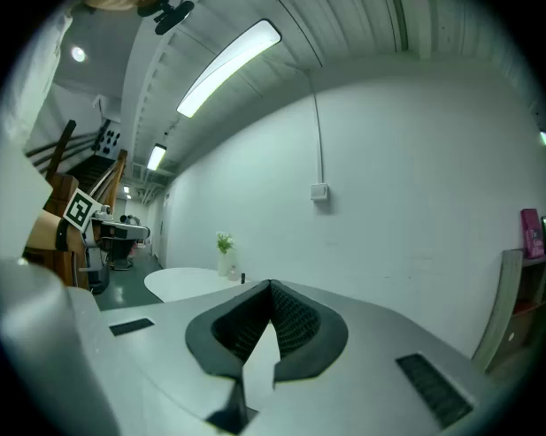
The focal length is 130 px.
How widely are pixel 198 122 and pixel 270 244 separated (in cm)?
203.5

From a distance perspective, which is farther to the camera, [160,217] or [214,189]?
[160,217]

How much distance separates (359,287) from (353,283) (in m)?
0.036

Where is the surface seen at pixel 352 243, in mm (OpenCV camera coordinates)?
(378, 122, 574)

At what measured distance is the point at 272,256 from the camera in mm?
832

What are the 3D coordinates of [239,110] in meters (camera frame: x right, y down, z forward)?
(-0.430, -1.381, 1.406)

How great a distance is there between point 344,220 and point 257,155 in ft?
2.764

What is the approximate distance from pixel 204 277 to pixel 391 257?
1.105 m

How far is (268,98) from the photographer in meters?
1.107

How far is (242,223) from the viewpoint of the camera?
1.041 metres

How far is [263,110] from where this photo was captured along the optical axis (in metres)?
1.118

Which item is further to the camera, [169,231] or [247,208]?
[169,231]

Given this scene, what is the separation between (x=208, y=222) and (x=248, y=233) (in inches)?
25.52

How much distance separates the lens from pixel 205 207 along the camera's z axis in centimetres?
146.1

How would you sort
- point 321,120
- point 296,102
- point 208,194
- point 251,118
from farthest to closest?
1. point 208,194
2. point 251,118
3. point 296,102
4. point 321,120

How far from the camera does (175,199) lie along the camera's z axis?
7.761ft

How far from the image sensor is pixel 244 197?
1.067 metres

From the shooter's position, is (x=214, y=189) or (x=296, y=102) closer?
(x=296, y=102)

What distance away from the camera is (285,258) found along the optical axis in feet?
2.538

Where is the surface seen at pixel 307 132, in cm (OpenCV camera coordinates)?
(23.3, -58.1, 79.7)

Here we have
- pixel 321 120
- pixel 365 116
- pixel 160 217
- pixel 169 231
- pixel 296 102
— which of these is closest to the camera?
pixel 365 116

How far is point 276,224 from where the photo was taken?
0.846 metres

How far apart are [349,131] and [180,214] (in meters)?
2.488
